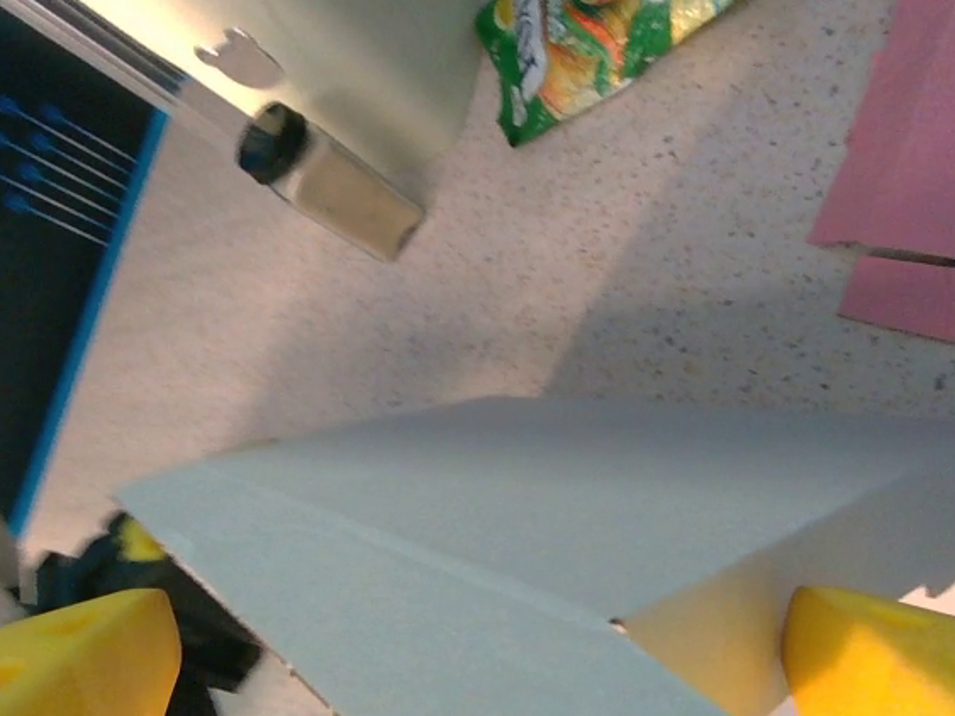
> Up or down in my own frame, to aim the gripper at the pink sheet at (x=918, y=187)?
up
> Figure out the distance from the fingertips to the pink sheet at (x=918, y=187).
roughly 23.1 cm
